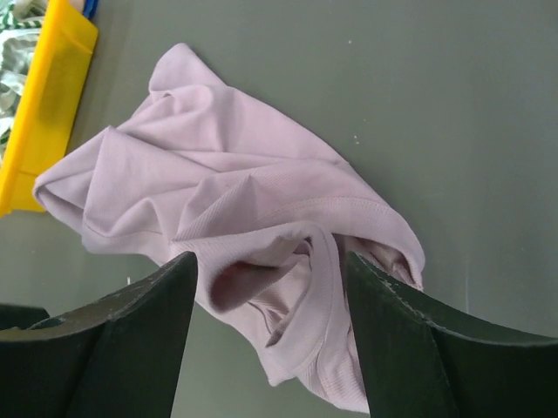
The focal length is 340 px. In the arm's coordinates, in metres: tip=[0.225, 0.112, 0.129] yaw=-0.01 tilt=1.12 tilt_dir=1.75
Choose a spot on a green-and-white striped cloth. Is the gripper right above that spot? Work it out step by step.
Green-and-white striped cloth: pixel (22, 16)
Where the gripper would land: (330, 270)
Offset right in the picture ≈ -0.292 m
Offset up in the picture ≈ 0.254 m
Picture right, in the arm's axes = (cos(yaw), sin(yaw)) = (cos(-0.01), sin(-0.01)) = (1.000, -0.010)
Picture up, in the arm's axes = (-sin(yaw), cos(yaw)) = (0.010, 1.000)
Move = offset right * picture right + offset up * picture up = -0.292 * (1.000, -0.010) + 0.254 * (0.010, 1.000) = (-0.289, 0.257) m
New position = tip + move = (0.225, 0.112) + (-0.289, 0.257) = (-0.064, 0.369) m
Length of the move = sqrt((-0.289)^2 + 0.257^2) = 0.387 m
Lined up (within 0.02 m)? 0.387 >= 0.02, so no
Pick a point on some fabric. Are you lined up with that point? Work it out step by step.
Fabric: pixel (210, 173)
Where the gripper would land: (330, 270)
Offset right in the picture ≈ -0.086 m
Offset up in the picture ≈ 0.075 m
Picture right, in the arm's axes = (cos(yaw), sin(yaw)) = (cos(-0.01), sin(-0.01)) = (1.000, -0.010)
Picture up, in the arm's axes = (-sin(yaw), cos(yaw)) = (0.010, 1.000)
Move = offset right * picture right + offset up * picture up = -0.086 * (1.000, -0.010) + 0.075 * (0.010, 1.000) = (-0.085, 0.076) m
New position = tip + move = (0.225, 0.112) + (-0.085, 0.076) = (0.140, 0.188) m
Length of the move = sqrt((-0.085)^2 + 0.076^2) = 0.114 m
Lined up (within 0.02 m)? 0.114 >= 0.02, so no
